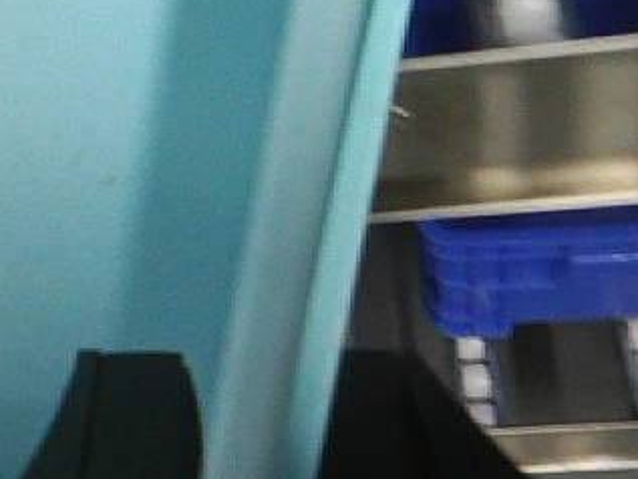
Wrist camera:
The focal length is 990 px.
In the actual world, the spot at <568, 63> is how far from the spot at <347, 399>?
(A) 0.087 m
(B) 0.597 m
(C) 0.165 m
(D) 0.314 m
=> (D) 0.314 m
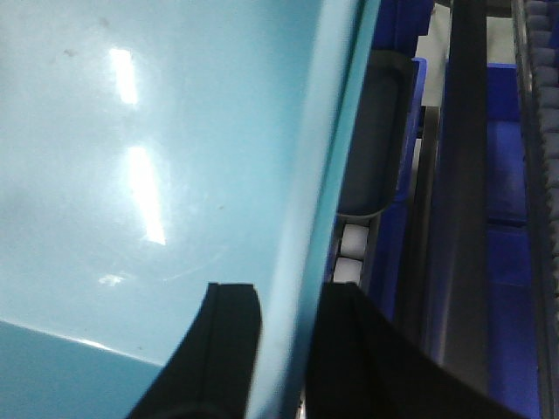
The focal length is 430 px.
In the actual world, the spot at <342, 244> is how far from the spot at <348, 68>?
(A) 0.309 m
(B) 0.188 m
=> (A) 0.309 m
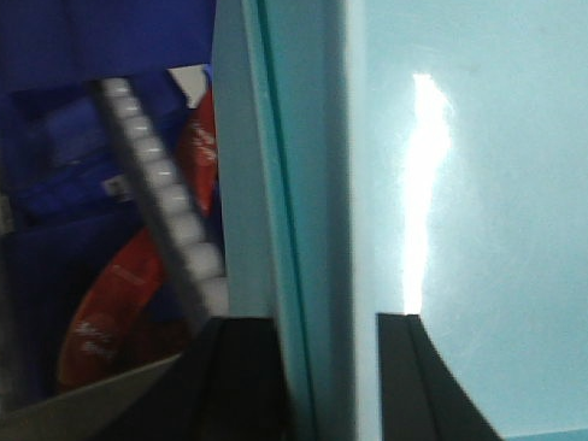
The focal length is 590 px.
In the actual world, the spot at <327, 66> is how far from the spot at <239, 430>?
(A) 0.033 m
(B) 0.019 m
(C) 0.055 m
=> (C) 0.055 m
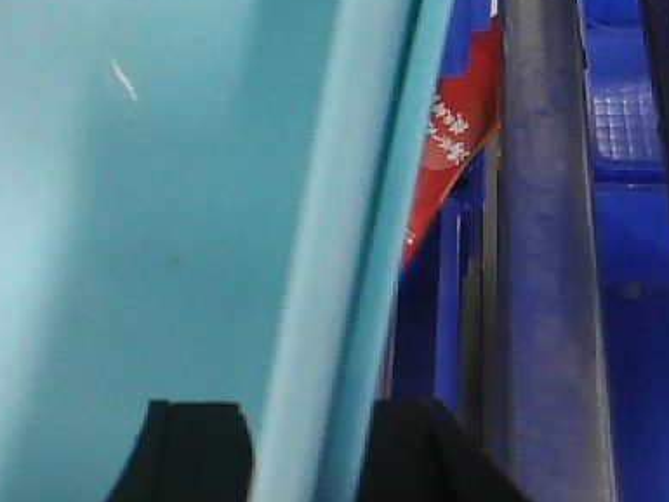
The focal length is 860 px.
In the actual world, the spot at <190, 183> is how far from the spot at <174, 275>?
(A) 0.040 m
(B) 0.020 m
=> (B) 0.020 m
